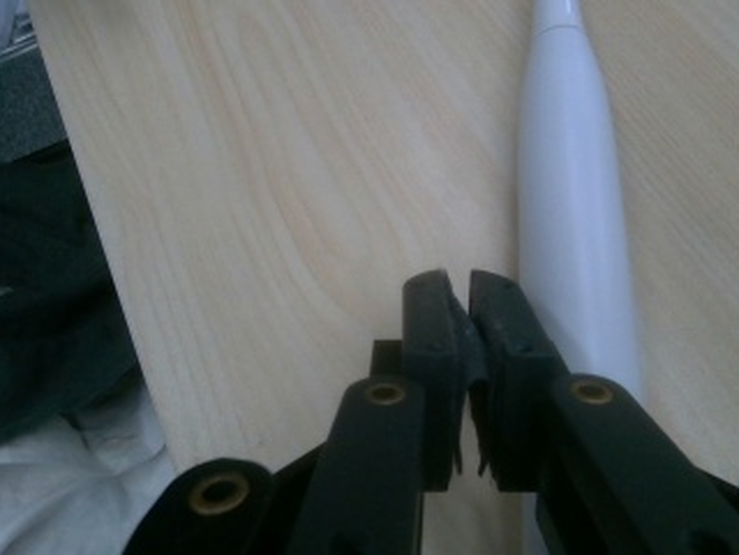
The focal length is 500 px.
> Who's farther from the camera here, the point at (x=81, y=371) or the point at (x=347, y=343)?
point at (x=81, y=371)
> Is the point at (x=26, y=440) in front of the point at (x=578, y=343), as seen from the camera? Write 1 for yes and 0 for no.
0
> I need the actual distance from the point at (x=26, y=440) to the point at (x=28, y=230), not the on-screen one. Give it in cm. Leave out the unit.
11.5
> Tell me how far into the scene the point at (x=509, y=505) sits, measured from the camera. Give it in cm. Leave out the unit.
10.0
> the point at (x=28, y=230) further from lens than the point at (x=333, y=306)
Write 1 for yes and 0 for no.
1
